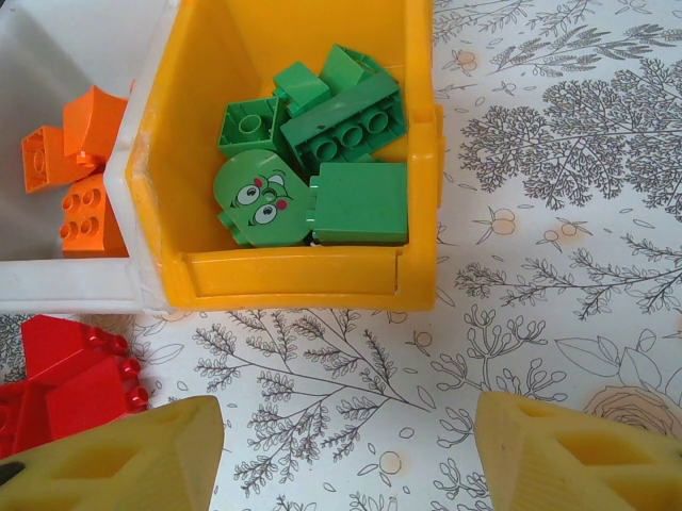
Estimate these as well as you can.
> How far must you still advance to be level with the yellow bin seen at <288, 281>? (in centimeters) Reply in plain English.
Ignoring sideways offset, the yellow bin seen at <288, 281> is ahead of the fingertips along the gripper's axis by 8.5 centimeters.
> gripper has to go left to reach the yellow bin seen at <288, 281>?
yes
